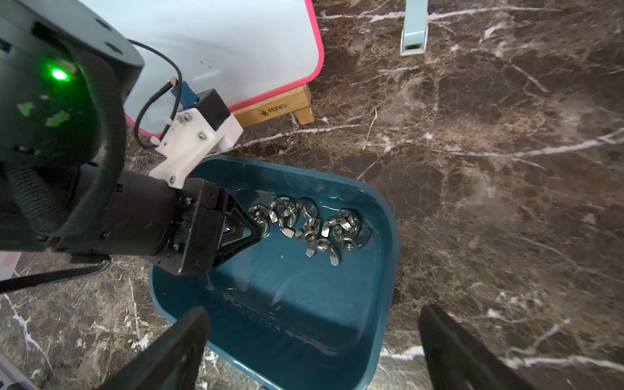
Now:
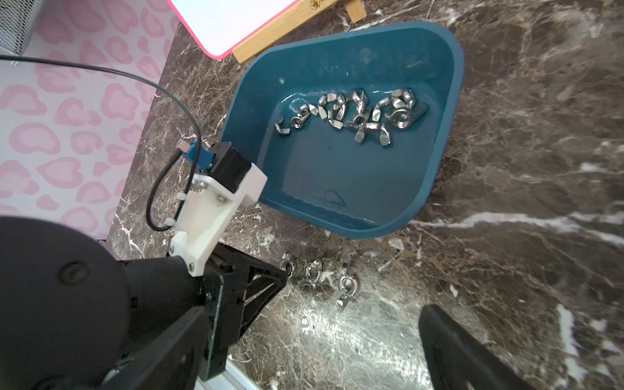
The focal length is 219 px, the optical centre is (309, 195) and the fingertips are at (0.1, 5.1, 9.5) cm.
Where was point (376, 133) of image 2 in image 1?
[326, 253]
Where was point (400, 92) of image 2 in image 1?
[346, 213]
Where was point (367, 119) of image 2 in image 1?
[317, 234]
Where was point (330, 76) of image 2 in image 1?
[280, 185]
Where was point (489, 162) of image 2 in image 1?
[422, 296]
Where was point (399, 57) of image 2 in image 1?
[344, 194]
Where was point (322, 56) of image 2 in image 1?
[273, 175]
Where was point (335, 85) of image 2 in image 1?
[285, 191]
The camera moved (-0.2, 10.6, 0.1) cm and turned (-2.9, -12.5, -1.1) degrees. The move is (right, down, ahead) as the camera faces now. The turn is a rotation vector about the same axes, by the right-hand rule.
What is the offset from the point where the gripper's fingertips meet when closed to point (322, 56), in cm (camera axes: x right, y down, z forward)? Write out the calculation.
Same point in image 1: (273, 175)
Lens distortion: small, but non-square pixels can throw off triangulation
Estimated depth ≈ 23.4 cm
Right of the camera ≈ 1.4 cm
Down from the camera ≈ -13.9 cm
Offset = (right, down, depth) - fingertips = (1.4, -13.9, 23.4) - (0.1, 5.1, 9.5) = (1.3, -19.0, 13.9) cm
Would closing now pinch that exact spot? no
